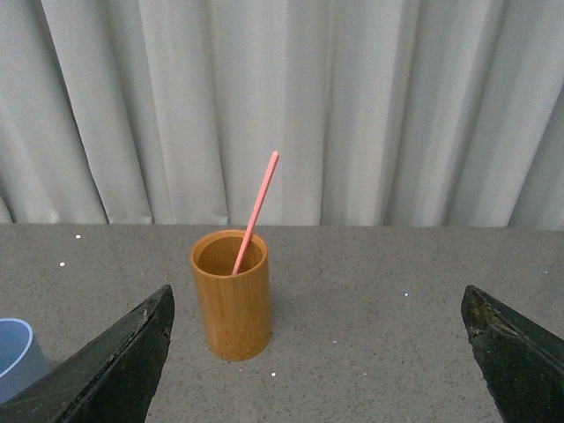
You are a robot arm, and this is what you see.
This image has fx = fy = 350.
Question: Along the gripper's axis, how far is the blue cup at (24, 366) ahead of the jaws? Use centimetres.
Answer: 11.6 centimetres

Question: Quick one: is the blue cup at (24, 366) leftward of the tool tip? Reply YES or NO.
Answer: YES

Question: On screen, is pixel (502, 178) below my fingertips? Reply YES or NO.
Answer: NO

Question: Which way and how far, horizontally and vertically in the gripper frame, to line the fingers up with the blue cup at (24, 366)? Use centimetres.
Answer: 22.8 centimetres to the left, 18.9 centimetres down

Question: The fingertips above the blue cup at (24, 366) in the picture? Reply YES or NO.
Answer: YES

